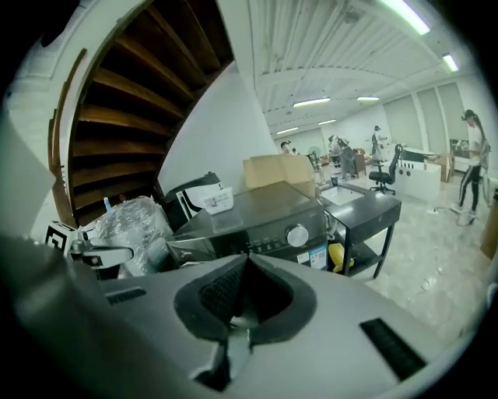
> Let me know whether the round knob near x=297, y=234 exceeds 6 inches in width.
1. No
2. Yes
1. No
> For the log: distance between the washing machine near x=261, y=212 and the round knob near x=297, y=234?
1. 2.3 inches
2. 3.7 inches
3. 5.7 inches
3. 5.7 inches
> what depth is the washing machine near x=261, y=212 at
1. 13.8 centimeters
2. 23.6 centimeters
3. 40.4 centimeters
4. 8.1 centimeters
3. 40.4 centimeters
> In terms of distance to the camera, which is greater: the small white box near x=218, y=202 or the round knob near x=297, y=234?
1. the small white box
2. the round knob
1. the small white box
